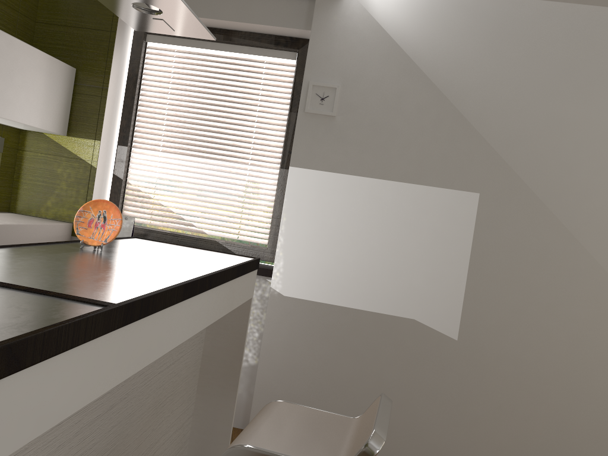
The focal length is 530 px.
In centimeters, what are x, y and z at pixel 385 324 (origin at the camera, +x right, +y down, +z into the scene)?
(47, 56, 304)

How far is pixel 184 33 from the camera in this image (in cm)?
197

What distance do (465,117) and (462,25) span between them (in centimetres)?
52

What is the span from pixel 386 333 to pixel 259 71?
6.04ft

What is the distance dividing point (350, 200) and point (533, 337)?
4.19ft

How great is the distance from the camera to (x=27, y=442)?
889 mm

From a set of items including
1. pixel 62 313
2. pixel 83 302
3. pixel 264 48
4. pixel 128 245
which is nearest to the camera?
pixel 62 313

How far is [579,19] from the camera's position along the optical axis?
288 centimetres

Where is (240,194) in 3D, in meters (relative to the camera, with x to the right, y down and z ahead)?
(-0.41, -0.22, 3.45)

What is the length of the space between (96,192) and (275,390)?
5.57ft

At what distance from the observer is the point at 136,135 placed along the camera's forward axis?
3537 mm

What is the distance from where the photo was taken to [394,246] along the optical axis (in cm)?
302

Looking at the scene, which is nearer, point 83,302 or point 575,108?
point 83,302

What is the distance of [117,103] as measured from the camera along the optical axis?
348cm

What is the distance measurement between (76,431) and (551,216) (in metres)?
2.55

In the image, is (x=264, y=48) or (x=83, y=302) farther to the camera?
(x=264, y=48)

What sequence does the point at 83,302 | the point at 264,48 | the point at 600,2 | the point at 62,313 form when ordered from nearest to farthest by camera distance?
the point at 62,313 < the point at 83,302 < the point at 600,2 < the point at 264,48

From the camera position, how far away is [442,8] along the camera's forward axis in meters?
2.97

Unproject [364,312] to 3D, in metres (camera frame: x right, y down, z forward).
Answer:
(0.35, 0.49, 3.05)

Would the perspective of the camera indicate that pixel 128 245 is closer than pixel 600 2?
Yes

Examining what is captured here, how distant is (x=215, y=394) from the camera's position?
8.57 ft

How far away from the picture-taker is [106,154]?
3.46m

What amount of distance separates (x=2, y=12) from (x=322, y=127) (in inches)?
79.2
